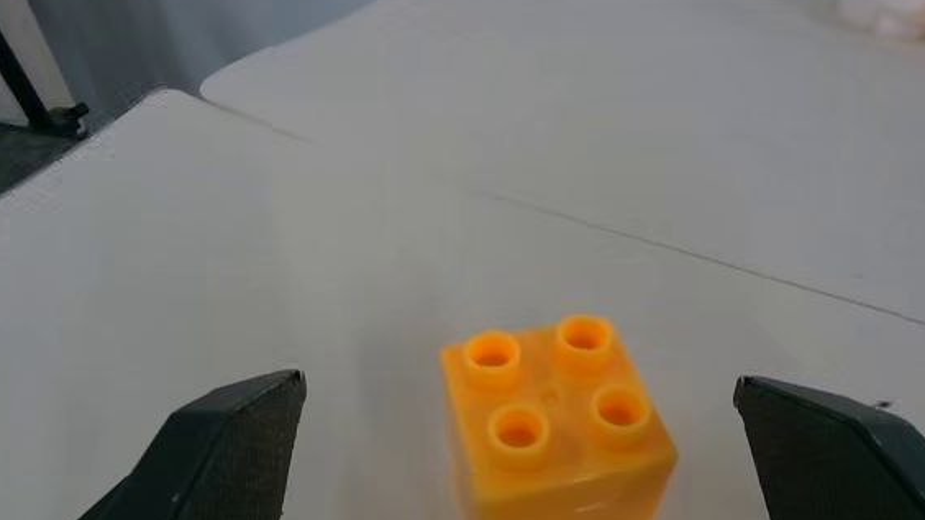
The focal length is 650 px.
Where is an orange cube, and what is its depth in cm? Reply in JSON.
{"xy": [560, 451], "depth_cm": 10.6}
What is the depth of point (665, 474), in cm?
10.6
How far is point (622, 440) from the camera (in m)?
0.103
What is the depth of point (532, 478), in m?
0.103
